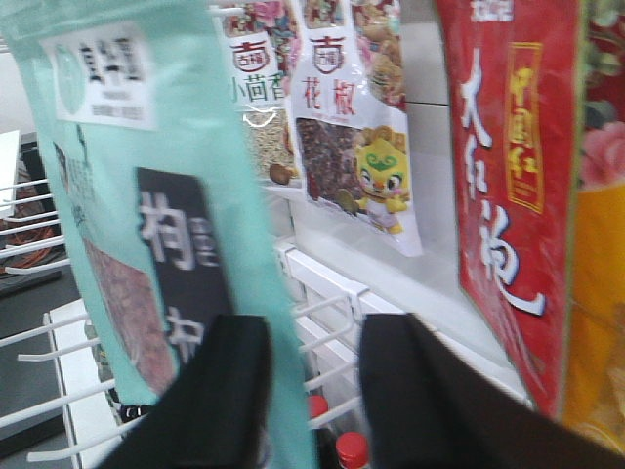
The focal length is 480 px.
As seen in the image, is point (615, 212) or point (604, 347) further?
point (604, 347)

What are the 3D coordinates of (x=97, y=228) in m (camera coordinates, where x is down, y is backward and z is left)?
(0.003, -0.170, 0.075)

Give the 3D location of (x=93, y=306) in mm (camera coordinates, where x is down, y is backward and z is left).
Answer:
(38, -212, 96)

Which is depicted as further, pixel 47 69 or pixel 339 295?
pixel 339 295

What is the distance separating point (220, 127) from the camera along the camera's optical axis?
0.10 m

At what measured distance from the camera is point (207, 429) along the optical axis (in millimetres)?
74

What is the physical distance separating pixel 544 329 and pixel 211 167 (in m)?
0.17

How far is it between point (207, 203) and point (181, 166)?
0.01 m

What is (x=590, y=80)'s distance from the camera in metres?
0.16

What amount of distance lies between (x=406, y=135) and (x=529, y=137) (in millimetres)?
117

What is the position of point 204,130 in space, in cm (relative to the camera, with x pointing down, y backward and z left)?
(-1.9, -10.5, 2.3)

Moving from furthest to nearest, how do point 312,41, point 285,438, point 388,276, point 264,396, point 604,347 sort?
point 388,276
point 312,41
point 604,347
point 285,438
point 264,396

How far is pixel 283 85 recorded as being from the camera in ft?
1.30

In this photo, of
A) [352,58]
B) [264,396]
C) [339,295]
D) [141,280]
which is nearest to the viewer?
[264,396]

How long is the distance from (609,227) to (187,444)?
0.538 ft

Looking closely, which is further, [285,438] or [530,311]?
[530,311]

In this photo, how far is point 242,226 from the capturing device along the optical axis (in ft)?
0.36

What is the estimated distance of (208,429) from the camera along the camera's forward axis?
7.4 cm

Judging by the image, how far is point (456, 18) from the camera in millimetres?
255

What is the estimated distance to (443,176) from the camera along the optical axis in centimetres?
32.9

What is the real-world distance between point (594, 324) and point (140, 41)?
0.19 meters

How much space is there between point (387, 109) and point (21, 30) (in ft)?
0.66

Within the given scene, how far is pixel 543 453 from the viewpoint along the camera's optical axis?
6.4cm
